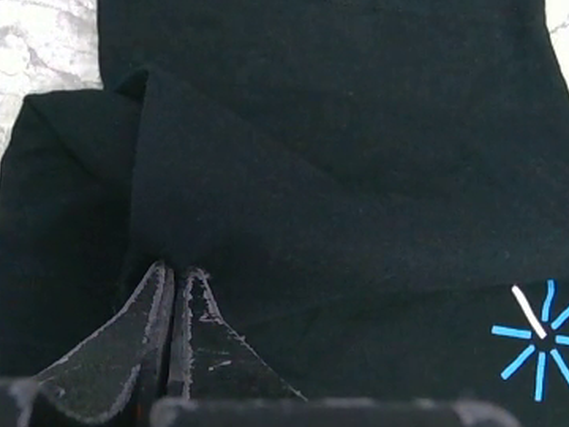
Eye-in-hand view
Does the direction the gripper faces take it within 2 in of the black cloth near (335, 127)? Return a boolean.

False

State whether the logo appears left or right of the gripper.

Right

Tell me the along-axis distance from the gripper's tips to the logo.

~1.6 in

Along the gripper's pointing direction, would the black cloth lie beyond a 2 in advance? Return a boolean.

True

